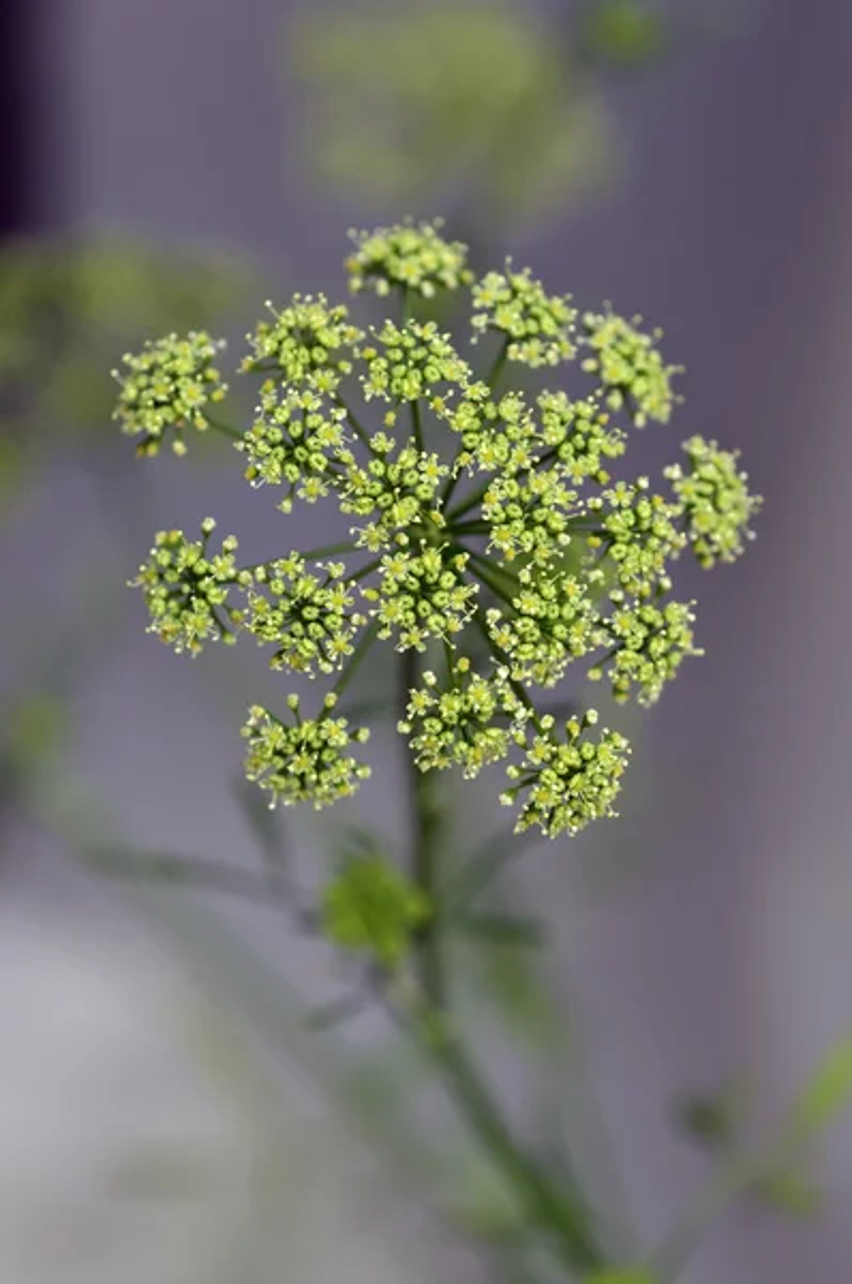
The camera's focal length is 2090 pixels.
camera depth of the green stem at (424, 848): 0.17 meters
